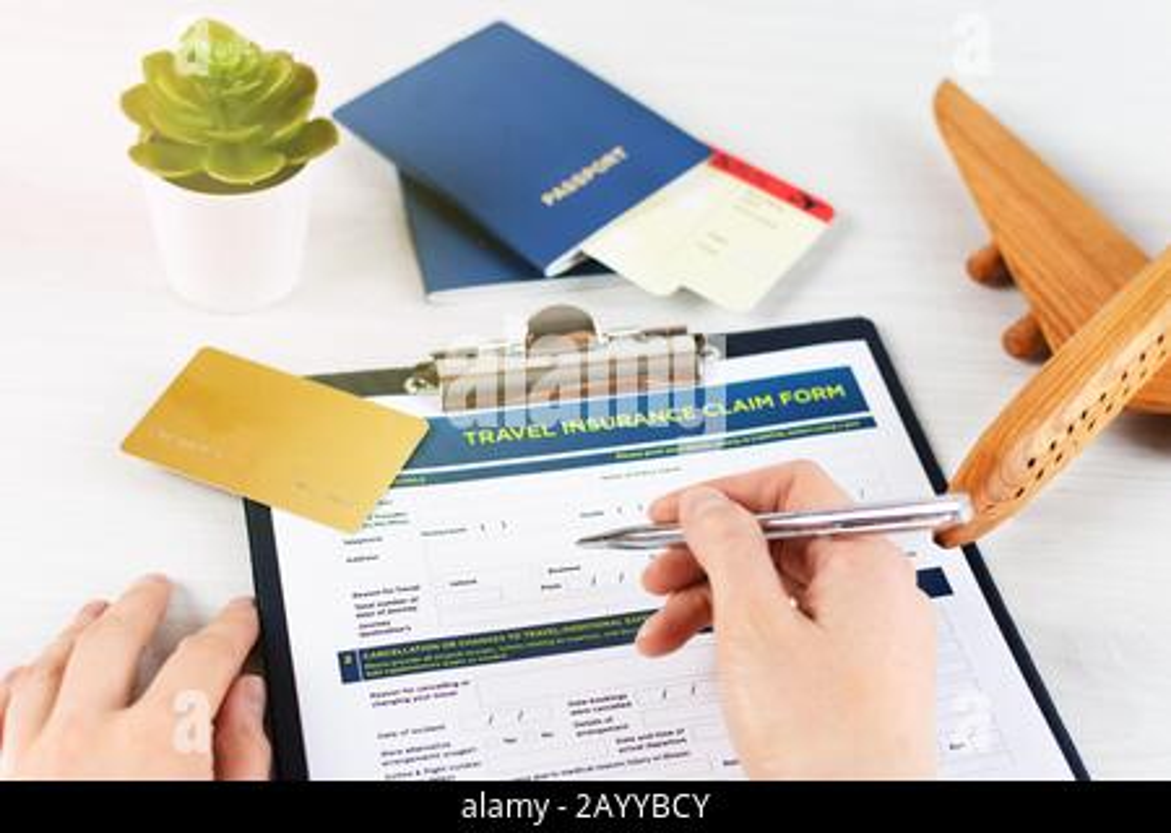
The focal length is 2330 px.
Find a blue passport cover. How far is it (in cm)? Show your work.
Location: (521, 141)
Endpoints: (339, 108), (670, 180)
Size in pixels = √((670 − 339)² + (180 − 108)²) = 339 px
Physical size ≈ 13.2 cm
Distance from the camera = focal length × physical size / size in pixels = 2330 × 13.2 / 339 = 90.7 cm
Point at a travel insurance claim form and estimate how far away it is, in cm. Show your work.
Location: (563, 620)
Endpoints: (290, 628), (961, 558)
Size in pixels = √((961 − 290)² + (628 − 558)²) = 675 px
Physical size ≈ 22.1 cm
Distance from the camera = focal length × physical size / size in pixels = 2330 × 22.1 / 675 = 76.3 cm
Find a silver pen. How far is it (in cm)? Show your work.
Location: (807, 521)
Endpoints: (578, 542), (969, 511)
Size in pixels = √((969 − 578)² + (542 − 511)²) = 392 px
Physical size ≈ 12.0 cm
Distance from the camera = focal length × physical size / size in pixels = 2330 × 12.0 / 392 = 71.3 cm
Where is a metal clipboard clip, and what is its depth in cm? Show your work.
Location: (563, 363)
Endpoints: (407, 381), (714, 347)
Size in pixels = √((714 − 407)² + (381 − 347)²) = 309 px
Physical size ≈ 11.0 cm
Distance from the camera = focal length × physical size / size in pixels = 2330 × 11.0 / 309 = 82.9 cm
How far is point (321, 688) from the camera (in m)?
0.734
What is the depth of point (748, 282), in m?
0.873
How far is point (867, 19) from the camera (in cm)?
103.3
